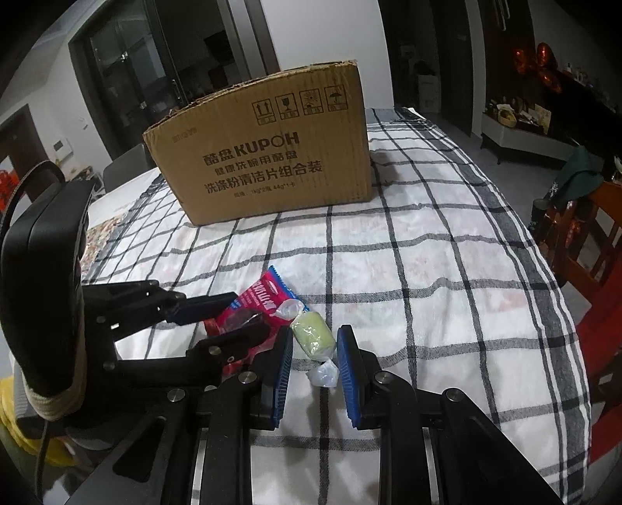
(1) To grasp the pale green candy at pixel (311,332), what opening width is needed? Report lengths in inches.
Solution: 0.7 in wide.
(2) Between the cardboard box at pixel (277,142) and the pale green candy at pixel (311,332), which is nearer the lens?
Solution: The nearer one is the pale green candy.
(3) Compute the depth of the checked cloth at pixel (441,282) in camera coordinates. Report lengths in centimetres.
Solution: About 17.2 cm from the camera.
